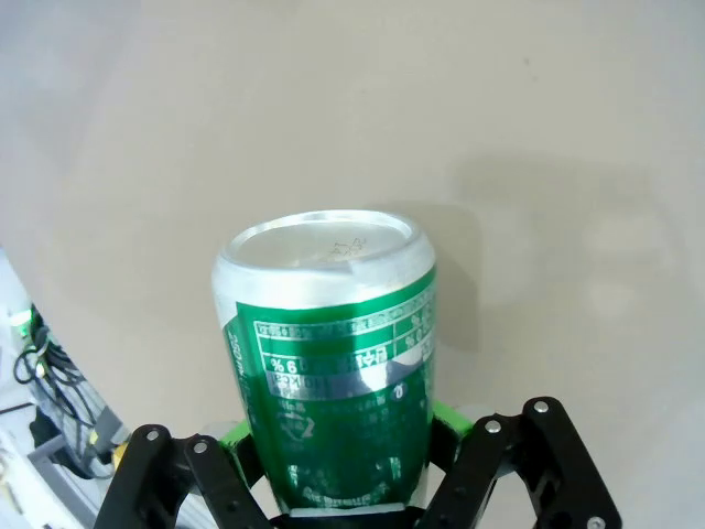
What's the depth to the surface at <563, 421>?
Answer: 9.4 centimetres
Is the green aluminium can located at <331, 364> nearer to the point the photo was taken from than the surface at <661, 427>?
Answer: Yes
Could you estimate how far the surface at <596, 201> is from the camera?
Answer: 12.9 centimetres
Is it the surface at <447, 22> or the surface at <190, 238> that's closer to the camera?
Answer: The surface at <447, 22>
